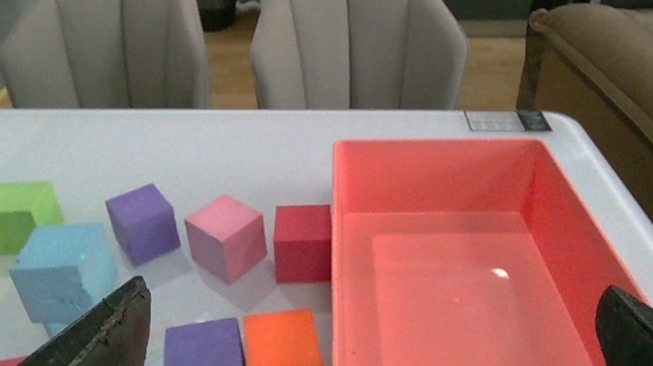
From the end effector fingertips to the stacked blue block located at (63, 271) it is 43.4 centimeters.
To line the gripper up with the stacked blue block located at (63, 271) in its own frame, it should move 23.7 centimeters left and 22.9 centimeters down.
